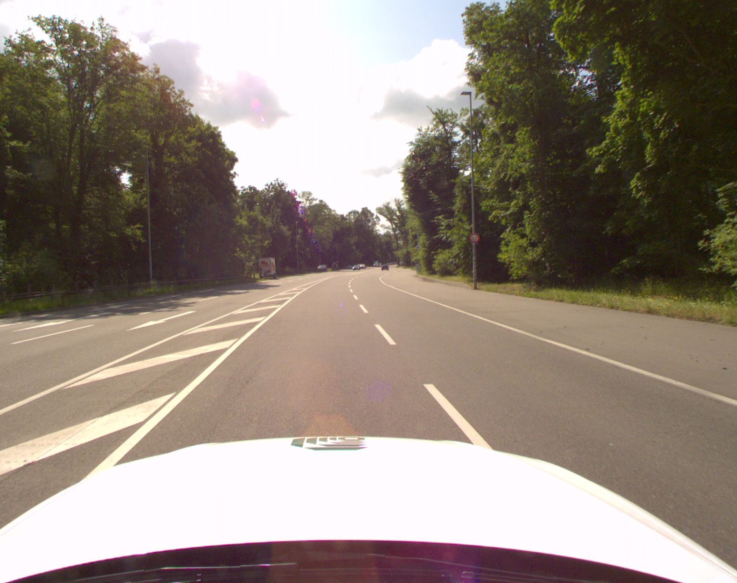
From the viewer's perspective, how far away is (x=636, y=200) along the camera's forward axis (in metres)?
19.1

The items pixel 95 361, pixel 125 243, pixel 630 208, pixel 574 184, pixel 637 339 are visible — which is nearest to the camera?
pixel 95 361

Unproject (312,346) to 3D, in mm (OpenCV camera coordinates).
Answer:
(-1106, 1021, 8641)

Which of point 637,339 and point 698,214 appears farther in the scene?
point 698,214

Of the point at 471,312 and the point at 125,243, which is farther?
the point at 125,243

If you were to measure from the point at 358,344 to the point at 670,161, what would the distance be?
48.2ft

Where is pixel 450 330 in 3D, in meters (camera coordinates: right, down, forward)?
(1.82, 0.87, 10.75)

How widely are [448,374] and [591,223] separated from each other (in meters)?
20.1

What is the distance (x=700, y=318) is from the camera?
41.1 feet

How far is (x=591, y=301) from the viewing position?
56.5ft

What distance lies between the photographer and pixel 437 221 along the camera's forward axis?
4911cm

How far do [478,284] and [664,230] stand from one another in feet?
34.4

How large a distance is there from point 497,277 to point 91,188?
28.2 m

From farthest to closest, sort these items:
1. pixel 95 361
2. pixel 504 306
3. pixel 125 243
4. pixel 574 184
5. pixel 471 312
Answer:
pixel 125 243 > pixel 574 184 > pixel 504 306 > pixel 471 312 > pixel 95 361

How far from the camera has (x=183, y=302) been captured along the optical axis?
1979 centimetres

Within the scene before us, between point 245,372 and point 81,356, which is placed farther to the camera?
point 81,356

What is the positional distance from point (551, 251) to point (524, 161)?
630cm

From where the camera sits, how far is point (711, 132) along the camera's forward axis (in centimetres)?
1573

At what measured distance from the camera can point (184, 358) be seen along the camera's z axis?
7431mm

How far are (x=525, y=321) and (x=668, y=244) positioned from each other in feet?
34.9

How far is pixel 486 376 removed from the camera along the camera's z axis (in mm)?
6377

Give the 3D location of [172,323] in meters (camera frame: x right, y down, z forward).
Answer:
(-5.42, 0.88, 11.97)

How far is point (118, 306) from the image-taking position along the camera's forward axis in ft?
59.7
